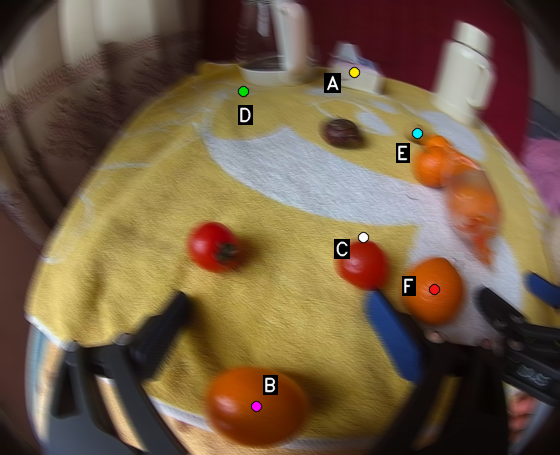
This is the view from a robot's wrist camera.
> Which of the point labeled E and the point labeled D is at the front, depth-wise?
The point labeled E
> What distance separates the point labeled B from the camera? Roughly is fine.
6 cm
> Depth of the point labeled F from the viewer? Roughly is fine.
8 cm
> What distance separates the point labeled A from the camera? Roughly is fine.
29 cm
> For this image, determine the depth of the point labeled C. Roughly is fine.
13 cm
